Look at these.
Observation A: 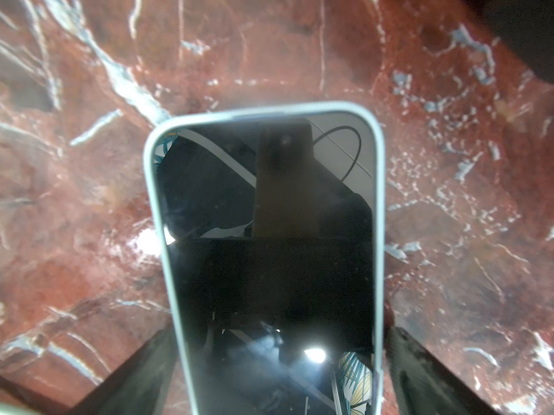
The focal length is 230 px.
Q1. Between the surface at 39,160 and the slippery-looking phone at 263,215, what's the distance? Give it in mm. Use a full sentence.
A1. The 3D distance between the surface at 39,160 and the slippery-looking phone at 263,215 comes to 82 mm.

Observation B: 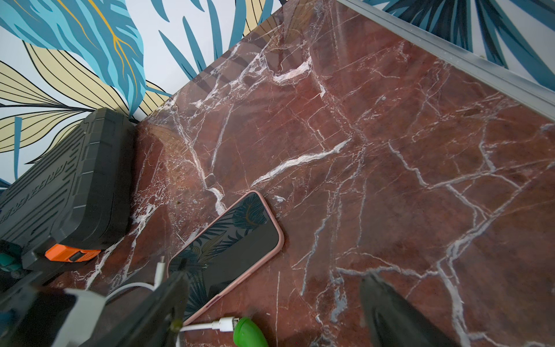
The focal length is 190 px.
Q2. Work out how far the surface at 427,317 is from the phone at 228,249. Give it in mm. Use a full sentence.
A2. The 3D distance between the surface at 427,317 and the phone at 228,249 comes to 180 mm.

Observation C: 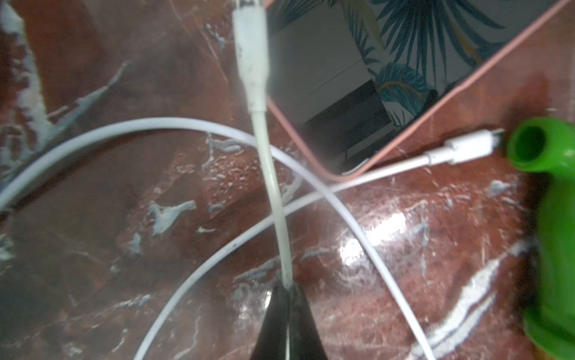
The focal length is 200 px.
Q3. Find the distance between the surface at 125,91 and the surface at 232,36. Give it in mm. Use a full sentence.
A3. Taking depth into account, the surface at 125,91 and the surface at 232,36 are 54 mm apart.

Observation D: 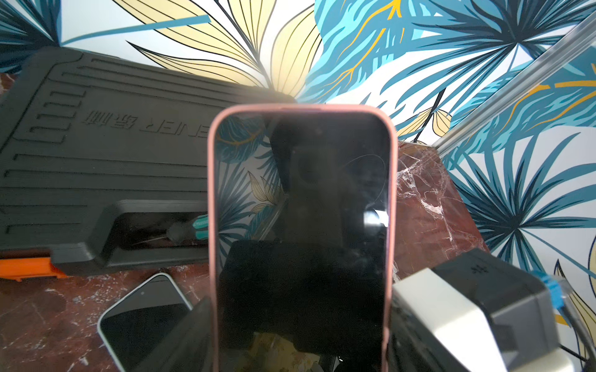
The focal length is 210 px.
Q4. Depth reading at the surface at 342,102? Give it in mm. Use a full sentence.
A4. The depth at the surface at 342,102 is 480 mm.

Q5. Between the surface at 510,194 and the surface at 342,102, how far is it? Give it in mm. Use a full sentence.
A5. The estimated distance from the surface at 510,194 to the surface at 342,102 is 471 mm.

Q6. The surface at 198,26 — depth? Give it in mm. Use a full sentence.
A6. The surface at 198,26 sits 315 mm from the camera.

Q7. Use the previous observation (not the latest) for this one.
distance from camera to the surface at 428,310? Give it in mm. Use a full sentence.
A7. The surface at 428,310 sits 105 mm from the camera.

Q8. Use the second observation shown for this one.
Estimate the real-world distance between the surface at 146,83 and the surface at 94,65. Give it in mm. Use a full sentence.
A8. The actual distance between the surface at 146,83 and the surface at 94,65 is close to 90 mm.

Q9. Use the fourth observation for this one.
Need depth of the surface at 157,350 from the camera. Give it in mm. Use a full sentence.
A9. The estimated depth of the surface at 157,350 from the camera is 64 mm.

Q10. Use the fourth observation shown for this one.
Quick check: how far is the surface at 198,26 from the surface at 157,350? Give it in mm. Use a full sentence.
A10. The surface at 157,350 lies at a distance from the surface at 198,26 of about 386 mm.

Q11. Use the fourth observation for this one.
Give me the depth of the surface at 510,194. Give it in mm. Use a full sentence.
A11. The camera is separated from the surface at 510,194 by 516 mm.

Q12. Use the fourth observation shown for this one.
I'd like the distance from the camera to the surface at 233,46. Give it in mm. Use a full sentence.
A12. The distance between the lens and the surface at 233,46 is 346 mm.

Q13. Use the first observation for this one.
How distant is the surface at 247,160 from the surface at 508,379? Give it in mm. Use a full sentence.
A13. In the real scene, the surface at 508,379 and the surface at 247,160 are separated by 140 mm, point to point.

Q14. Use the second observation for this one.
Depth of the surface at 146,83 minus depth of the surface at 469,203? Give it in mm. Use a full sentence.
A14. The additional distance from the camera to the surface at 146,83, beyond the surface at 469,203, is 287 mm.

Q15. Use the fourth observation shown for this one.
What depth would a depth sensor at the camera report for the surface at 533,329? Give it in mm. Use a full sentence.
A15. Looking through the camera, the surface at 533,329 is about 73 mm away.

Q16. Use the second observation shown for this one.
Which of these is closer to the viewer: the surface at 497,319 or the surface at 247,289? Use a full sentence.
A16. Checking the surface at 497,319 against the surface at 247,289, the one with less depth is the surface at 497,319.

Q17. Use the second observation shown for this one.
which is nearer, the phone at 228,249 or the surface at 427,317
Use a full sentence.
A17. Of the phone at 228,249 and the surface at 427,317, the one in front from the camera's view is the surface at 427,317.

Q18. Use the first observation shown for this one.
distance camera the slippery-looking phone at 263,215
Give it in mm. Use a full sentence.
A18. From the lens, the slippery-looking phone at 263,215 is about 86 mm away.

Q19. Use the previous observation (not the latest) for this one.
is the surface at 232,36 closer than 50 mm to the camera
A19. No

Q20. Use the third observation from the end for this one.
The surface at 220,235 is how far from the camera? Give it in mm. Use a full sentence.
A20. The surface at 220,235 is at a depth of 231 mm.

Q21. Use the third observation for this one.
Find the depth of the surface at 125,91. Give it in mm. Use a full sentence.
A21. Along the camera's viewing axis, the surface at 125,91 is 91 mm out.

